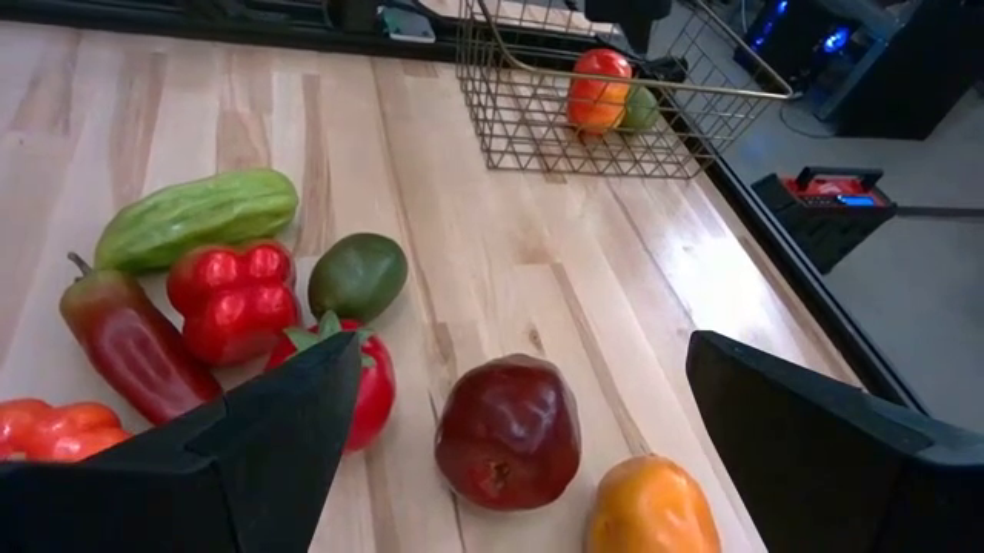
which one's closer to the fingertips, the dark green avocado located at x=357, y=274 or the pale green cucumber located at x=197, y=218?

dark green avocado

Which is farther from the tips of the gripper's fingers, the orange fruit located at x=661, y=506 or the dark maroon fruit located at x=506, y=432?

orange fruit

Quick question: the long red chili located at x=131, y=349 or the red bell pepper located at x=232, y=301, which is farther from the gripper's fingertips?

long red chili

